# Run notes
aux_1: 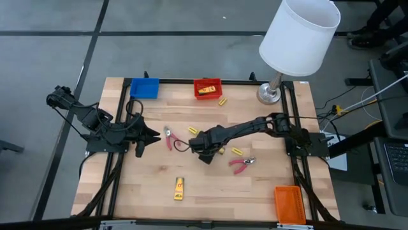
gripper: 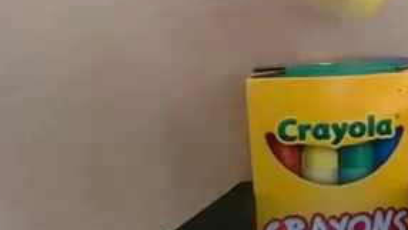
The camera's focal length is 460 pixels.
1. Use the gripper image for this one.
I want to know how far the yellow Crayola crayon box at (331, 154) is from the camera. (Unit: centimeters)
9.3 cm.
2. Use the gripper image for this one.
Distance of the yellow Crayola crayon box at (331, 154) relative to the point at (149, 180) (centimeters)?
4.3 cm.
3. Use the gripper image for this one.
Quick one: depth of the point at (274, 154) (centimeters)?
9.6 cm.
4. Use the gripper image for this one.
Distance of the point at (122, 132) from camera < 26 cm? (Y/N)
Y.
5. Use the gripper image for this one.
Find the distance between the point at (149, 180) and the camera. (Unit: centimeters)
11.1 cm.
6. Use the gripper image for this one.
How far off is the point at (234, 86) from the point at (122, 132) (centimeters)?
2.7 cm.
